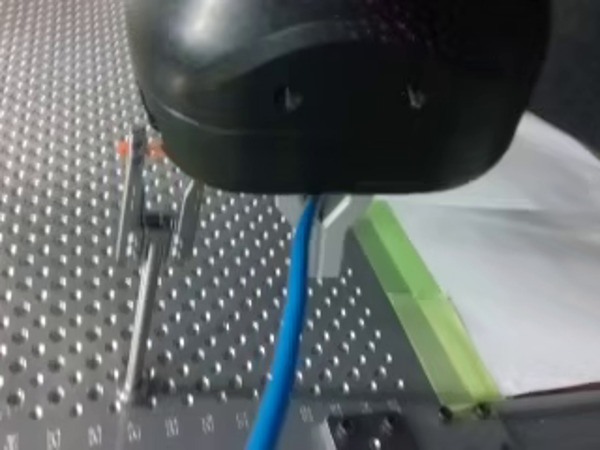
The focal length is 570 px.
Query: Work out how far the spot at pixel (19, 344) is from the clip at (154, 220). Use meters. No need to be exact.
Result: Best guess: 0.14 metres.
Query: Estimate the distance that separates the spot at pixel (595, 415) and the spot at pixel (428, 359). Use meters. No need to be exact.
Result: Looks like 0.13 metres.
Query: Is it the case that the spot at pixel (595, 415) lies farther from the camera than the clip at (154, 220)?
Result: yes
